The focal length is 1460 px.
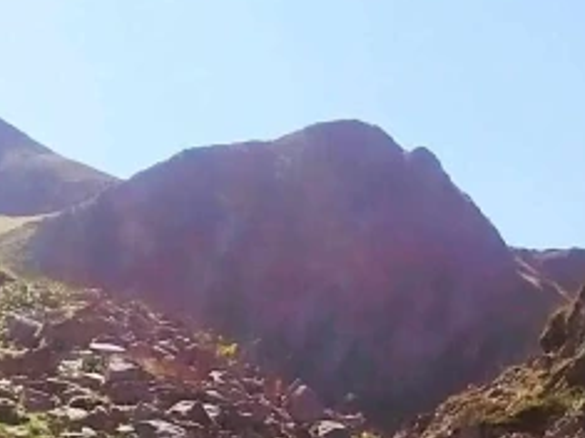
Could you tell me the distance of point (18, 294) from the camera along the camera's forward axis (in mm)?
53388

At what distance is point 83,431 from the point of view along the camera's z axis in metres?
26.7

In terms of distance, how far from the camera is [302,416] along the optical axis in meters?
43.6

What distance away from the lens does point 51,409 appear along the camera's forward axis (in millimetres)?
28947

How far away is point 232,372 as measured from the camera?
49476mm

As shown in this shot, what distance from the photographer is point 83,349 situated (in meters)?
37.9

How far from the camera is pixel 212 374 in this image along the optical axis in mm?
43937

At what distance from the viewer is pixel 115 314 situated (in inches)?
2153
